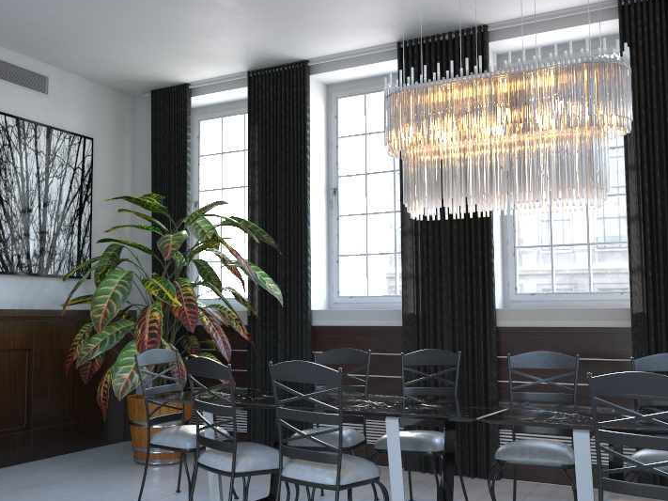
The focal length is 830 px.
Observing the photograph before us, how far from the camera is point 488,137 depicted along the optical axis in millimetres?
4172

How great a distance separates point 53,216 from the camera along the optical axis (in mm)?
6899

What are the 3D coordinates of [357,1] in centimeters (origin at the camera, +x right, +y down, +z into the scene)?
(16, -171, 571)

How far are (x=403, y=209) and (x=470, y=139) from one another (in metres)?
1.98

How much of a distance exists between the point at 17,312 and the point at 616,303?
4.52 metres

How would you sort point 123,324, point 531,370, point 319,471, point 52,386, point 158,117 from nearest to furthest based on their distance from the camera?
point 319,471, point 531,370, point 123,324, point 52,386, point 158,117

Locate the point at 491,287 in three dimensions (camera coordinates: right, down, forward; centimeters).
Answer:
(114, 26, 610)

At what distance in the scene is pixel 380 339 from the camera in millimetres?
6586

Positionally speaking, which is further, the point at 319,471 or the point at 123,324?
the point at 123,324

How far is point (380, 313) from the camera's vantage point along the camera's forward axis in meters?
6.60

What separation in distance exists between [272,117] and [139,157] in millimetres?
1615

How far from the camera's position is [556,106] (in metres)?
4.00

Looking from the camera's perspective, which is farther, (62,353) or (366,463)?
(62,353)

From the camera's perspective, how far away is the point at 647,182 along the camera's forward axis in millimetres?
5629

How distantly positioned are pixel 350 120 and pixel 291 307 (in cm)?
172

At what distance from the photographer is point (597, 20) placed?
5931mm

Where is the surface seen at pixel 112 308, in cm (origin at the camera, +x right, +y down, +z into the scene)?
(-164, 43, 607)

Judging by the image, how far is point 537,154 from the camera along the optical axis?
13.4ft

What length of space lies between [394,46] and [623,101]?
2.91m

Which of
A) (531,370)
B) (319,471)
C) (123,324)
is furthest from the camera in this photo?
(123,324)

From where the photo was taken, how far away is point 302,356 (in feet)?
22.4

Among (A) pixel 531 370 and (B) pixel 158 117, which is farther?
(B) pixel 158 117

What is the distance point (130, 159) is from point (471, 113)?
461 cm
